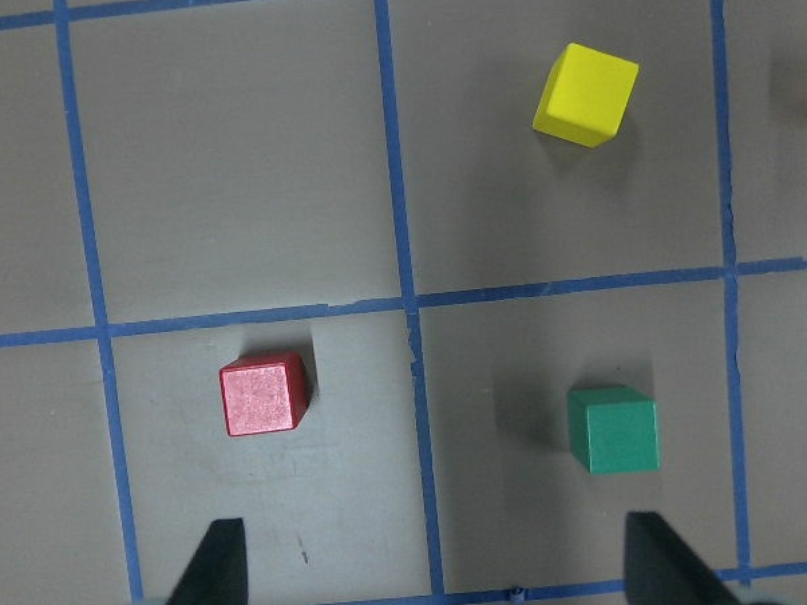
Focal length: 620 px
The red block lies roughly 0.295 m from the fingertips.
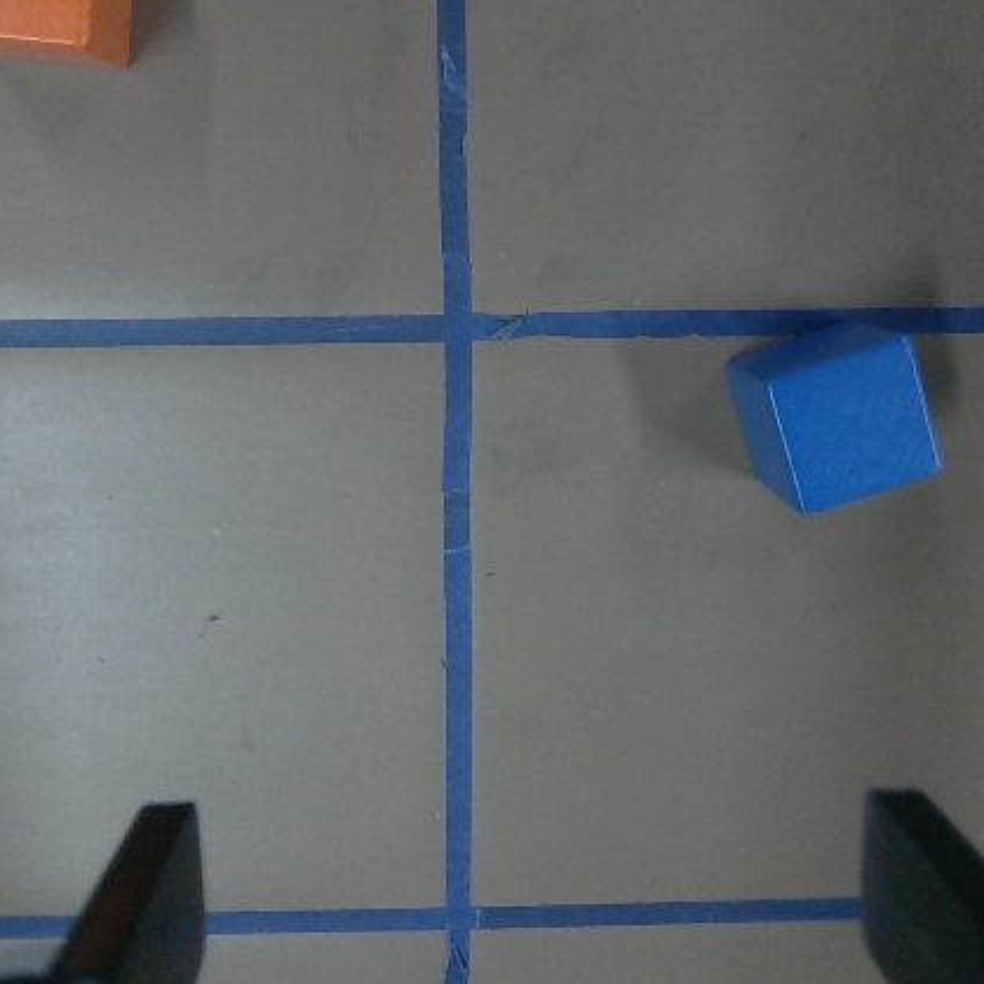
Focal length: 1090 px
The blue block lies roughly 0.232 m from the fingertips.
